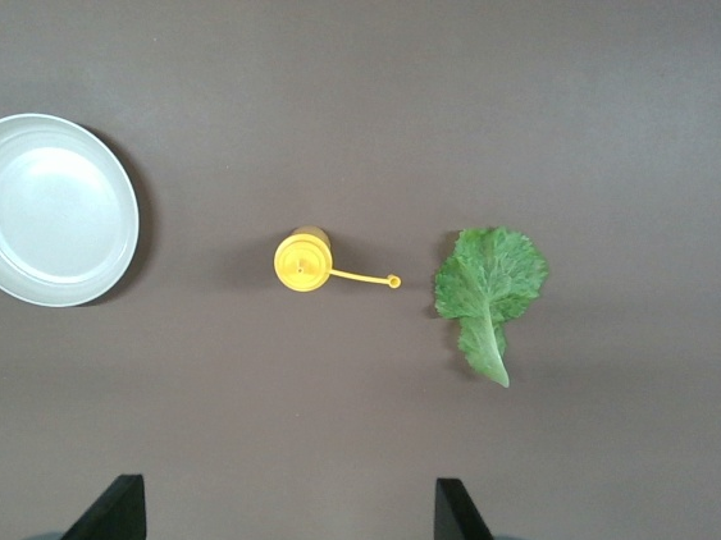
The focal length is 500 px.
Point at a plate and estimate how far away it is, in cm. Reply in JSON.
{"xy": [44, 198], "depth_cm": 52.9}
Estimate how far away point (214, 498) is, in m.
0.62
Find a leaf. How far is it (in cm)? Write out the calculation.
Position in the image: (493, 275)
Edge pixels: (464, 352), (508, 229)
Size in the image = √((508 − 464)² + (352 − 229)²) = 131 px
Real size ≈ 14.1 cm
Distance from the camera = focal length × real size / size in the image = 500 × 14.1 / 131 = 53.8 cm
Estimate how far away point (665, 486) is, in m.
0.61
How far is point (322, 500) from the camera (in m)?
0.62
